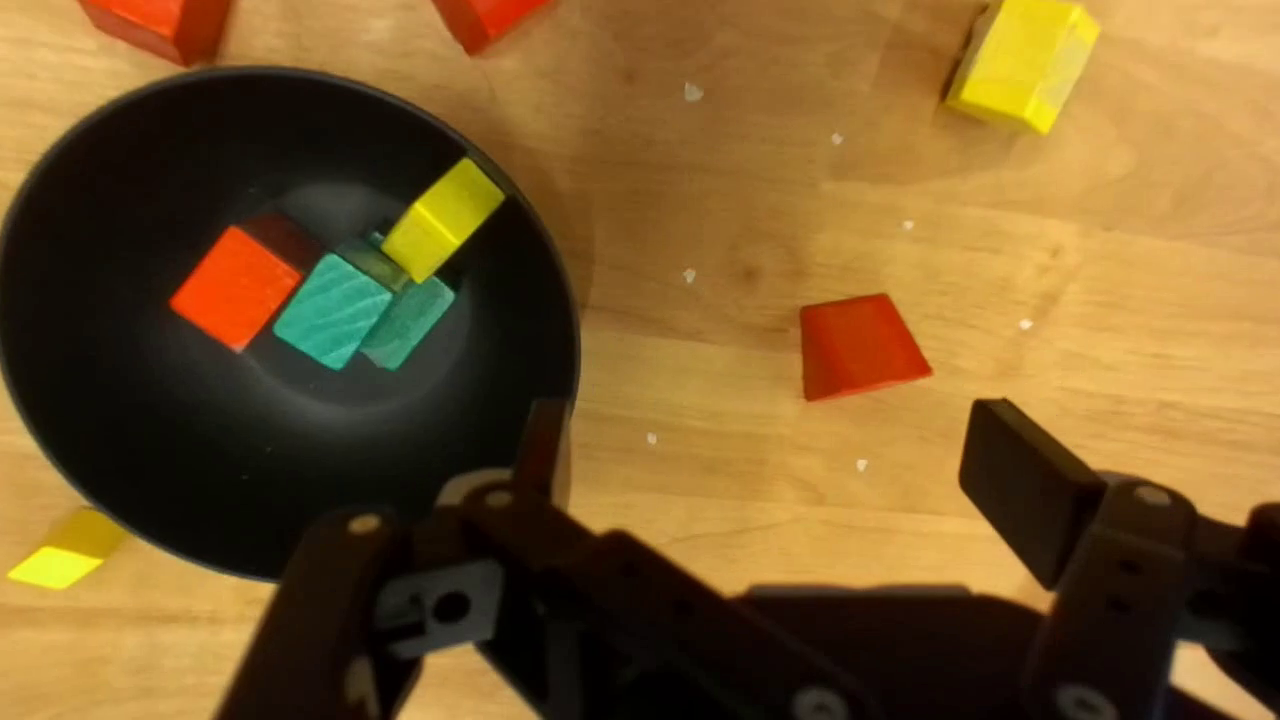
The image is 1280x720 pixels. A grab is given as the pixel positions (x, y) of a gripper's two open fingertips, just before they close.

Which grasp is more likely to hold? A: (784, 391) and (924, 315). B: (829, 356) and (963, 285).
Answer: A

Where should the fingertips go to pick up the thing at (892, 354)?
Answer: [[788, 392], [919, 311]]

